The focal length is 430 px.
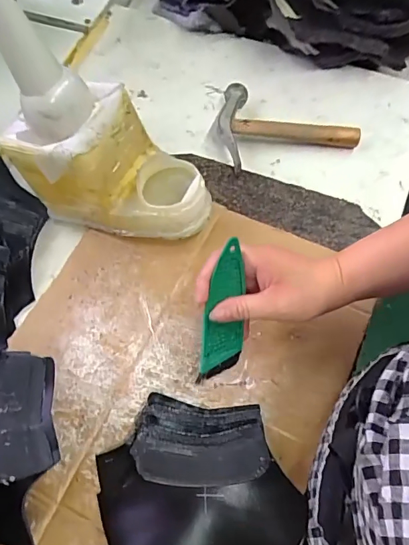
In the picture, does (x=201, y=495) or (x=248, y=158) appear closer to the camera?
(x=201, y=495)

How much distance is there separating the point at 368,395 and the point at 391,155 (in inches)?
16.48

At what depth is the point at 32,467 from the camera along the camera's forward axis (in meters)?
0.290

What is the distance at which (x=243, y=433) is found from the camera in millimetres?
389

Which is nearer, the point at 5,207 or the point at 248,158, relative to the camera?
the point at 5,207

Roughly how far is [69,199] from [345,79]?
44.0 cm

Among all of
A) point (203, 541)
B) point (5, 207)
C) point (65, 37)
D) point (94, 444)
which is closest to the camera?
point (203, 541)

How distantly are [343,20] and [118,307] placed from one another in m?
0.495

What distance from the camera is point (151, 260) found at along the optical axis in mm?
495

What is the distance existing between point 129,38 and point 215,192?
32.9 centimetres

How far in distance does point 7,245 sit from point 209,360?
0.282m

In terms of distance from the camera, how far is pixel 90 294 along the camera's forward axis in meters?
0.476

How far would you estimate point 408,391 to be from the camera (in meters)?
0.220

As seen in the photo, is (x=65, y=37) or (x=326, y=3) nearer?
(x=326, y=3)

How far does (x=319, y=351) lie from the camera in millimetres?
440

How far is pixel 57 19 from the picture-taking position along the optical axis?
2.433 ft

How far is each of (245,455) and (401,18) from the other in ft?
2.005

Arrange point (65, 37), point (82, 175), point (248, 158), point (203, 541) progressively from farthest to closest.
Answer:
point (65, 37) > point (248, 158) > point (82, 175) > point (203, 541)

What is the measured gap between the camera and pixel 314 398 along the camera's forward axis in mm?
420

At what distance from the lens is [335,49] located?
2.103ft

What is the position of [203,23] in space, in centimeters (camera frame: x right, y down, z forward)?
(-0.3, -36.6, 68.2)

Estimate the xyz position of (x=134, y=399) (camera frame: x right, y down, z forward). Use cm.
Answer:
(-7.1, 12.8, 41.4)

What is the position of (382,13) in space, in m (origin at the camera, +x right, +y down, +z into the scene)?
(0.237, -0.342, 0.623)
